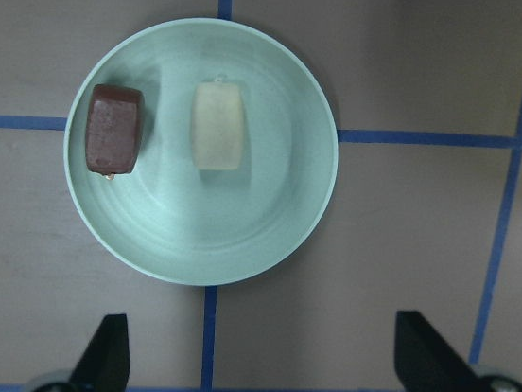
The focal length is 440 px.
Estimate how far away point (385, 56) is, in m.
0.329
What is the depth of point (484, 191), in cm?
35.6
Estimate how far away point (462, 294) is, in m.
0.378
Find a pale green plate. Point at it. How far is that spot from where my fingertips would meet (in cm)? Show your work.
Where the fingertips would meet: pixel (258, 323), depth ≈ 16.0 cm
Pale green plate: pixel (187, 225), depth ≈ 35.2 cm
Ahead = object depth - fingertip depth = 35.2 - 16.0 = 19.2 cm
Right of the fingertips ≈ -4.3 cm
Down from the fingertips ≈ -0.9 cm
Distance = sqrt(ahead^2 + right^2 + down^2) = sqrt(19.2^2 + (-4.3)^2 + (-0.9)^2) = 19.7 cm
